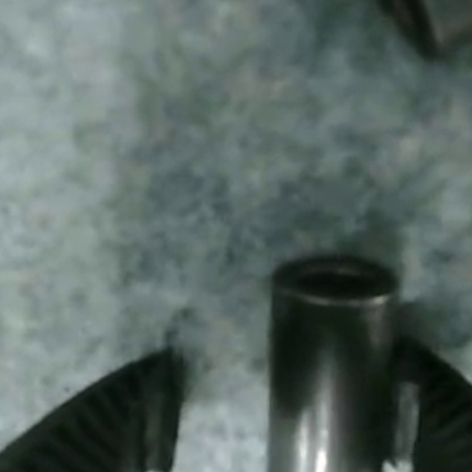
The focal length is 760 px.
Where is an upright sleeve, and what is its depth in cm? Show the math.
Pixel: (334, 386)
Edge pixels: (270, 386), (396, 389)
Size in the image = √((396 - 270)² + (389 - 386)²) = 126 px
Real size ≈ 1.8 cm
Distance = focal length · real size / size in the image = 760 · 1.8 / 126 = 10.9 cm
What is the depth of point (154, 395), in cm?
11.1
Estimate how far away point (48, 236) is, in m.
0.107
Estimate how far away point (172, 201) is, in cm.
10.7
